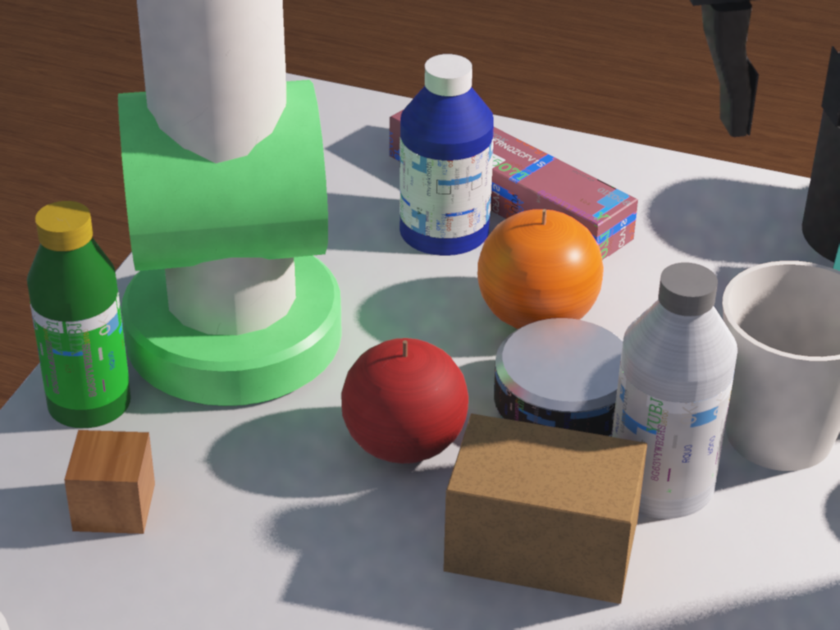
Estimate how far from the lens the can at (559, 376) is.
=> Depth: 102cm.
distance camera the bottle at (77, 320)
=> The camera is 98cm from the bottle at (77, 320).
how far the cube at (110, 481) from the can at (559, 376)
=> It's about 27cm.
the camera and the cube at (110, 481) less than 50cm apart?
=> No
How much is the distance from the surface at (125, 466) to the bottle at (77, 320)?
=> Just about 9cm.
